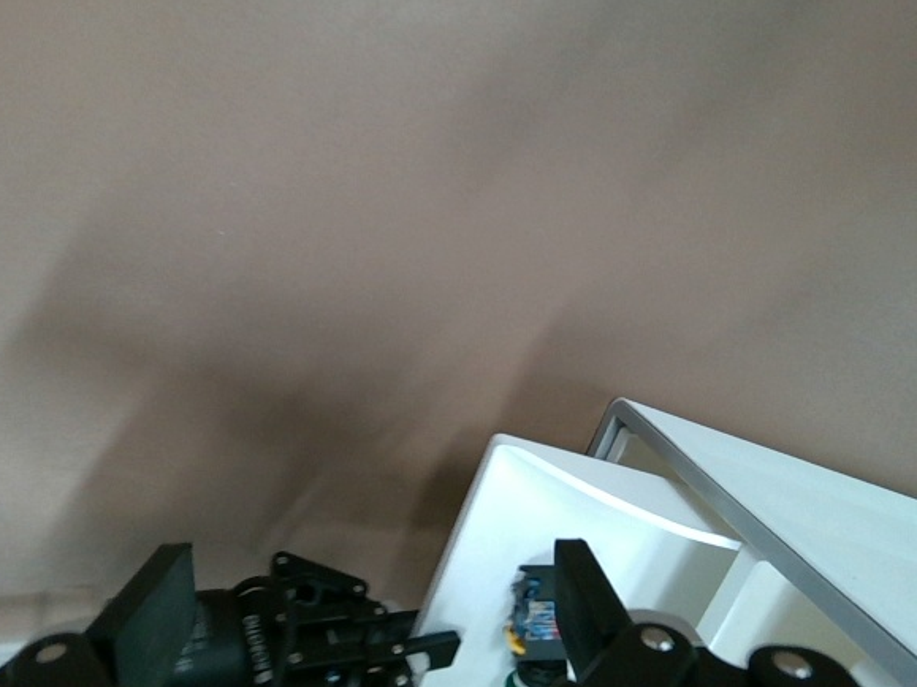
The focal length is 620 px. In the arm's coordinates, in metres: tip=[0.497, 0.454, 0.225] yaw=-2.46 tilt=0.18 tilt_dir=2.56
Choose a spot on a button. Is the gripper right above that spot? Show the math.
Button: at (540, 619)
Where the gripper would land: (371, 322)
Gap right in the image: about 0.084 m
Gap up in the image: about -0.134 m
Image right, in the arm's axes = (cos(yaw), sin(yaw)) = (cos(-2.46), sin(-2.46)) = (-0.777, -0.630)
Image up, in the arm's axes = (-sin(yaw), cos(yaw)) = (0.630, -0.777)
Move = gap right * image right + gap up * image up = 0.084 * (-0.777, -0.630) + (-0.134) * (0.630, -0.777) = (-0.150, 0.051) m
Target = tip + move = (0.497, 0.454) + (-0.150, 0.051) = (0.347, 0.505) m
Distance to move = sqrt((-0.150)^2 + 0.051^2) = 0.158 m
Lined up (within 0.02 m)? 0.158 >= 0.02, so no
